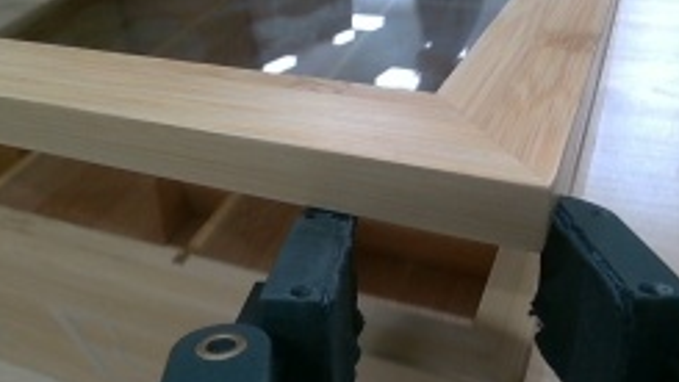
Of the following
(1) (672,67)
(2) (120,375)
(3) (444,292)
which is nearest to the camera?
(2) (120,375)

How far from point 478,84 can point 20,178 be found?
13.6cm

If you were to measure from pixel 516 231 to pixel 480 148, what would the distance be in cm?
1.3

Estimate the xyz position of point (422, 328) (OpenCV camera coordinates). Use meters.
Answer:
(0.014, 0.023, 0.100)

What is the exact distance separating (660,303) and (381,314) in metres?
0.050

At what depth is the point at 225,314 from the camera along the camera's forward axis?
4.90 inches

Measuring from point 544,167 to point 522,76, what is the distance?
0.033m

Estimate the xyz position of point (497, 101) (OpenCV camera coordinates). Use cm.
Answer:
(2.6, -1.5, 9.7)

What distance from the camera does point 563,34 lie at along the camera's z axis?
13.4 cm

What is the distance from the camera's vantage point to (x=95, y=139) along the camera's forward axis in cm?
10.6

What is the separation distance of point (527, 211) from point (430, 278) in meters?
0.145

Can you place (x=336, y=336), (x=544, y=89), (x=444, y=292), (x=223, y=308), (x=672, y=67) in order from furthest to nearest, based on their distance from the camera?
1. (x=672, y=67)
2. (x=444, y=292)
3. (x=223, y=308)
4. (x=544, y=89)
5. (x=336, y=336)

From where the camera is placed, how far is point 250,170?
95mm

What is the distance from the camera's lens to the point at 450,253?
22.0cm

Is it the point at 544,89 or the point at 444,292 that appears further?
the point at 444,292

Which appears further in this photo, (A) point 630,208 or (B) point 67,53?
(A) point 630,208

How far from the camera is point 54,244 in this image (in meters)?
0.151

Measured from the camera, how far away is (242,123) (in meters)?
0.095

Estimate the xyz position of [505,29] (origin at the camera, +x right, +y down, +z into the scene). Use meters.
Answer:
(0.039, -0.038, 0.139)

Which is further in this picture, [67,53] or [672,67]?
[672,67]

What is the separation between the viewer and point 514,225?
82 mm

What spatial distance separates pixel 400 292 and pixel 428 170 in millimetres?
143

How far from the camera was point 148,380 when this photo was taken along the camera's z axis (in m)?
0.179
